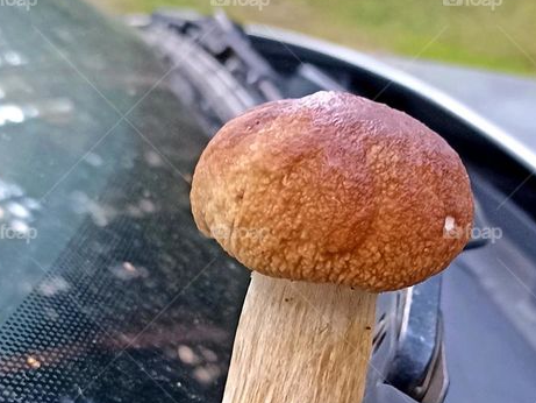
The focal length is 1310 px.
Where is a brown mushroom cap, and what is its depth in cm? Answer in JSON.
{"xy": [333, 193], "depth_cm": 32.9}
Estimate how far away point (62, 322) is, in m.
0.379
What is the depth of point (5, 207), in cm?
40.0
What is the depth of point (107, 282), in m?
0.402
